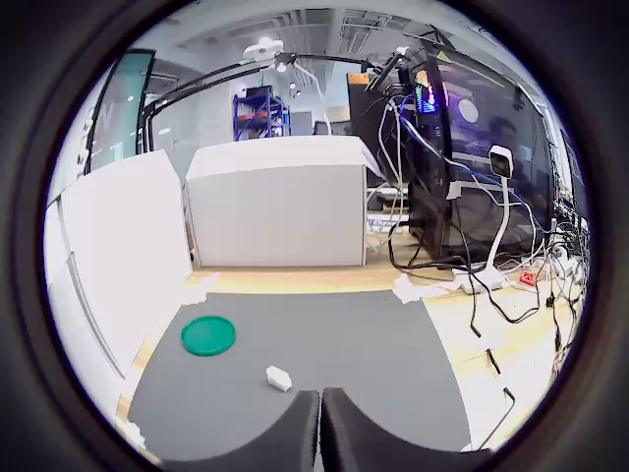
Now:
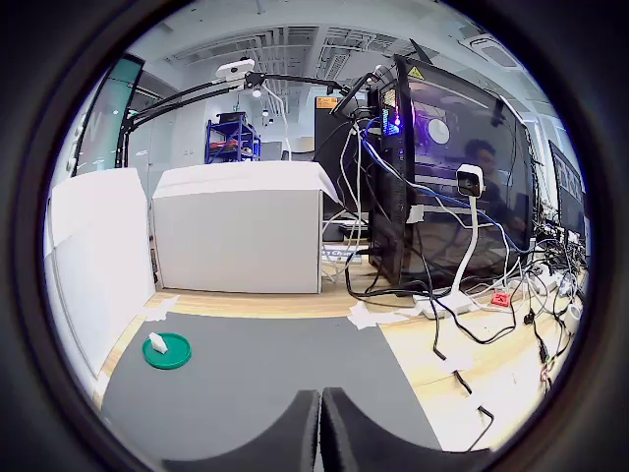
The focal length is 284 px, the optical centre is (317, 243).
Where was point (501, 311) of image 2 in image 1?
[528, 290]
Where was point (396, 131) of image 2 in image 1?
[431, 109]
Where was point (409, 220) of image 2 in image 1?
[449, 196]
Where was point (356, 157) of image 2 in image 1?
[394, 132]
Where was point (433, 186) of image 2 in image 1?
[467, 162]
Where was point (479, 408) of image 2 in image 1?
[504, 389]
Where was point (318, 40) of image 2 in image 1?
[337, 20]
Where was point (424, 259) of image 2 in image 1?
[462, 233]
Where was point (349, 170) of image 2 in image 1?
[388, 144]
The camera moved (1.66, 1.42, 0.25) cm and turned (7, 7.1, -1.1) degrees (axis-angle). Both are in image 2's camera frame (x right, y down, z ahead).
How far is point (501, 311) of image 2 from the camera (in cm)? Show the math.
Same point in image 1: (528, 290)
Lens distortion: too large to triangulate
Estimated depth ≈ 39.2 cm
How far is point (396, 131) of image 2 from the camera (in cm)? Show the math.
Same point in image 1: (431, 109)
Lens distortion: too large to triangulate
Estimated depth ≈ 45.7 cm
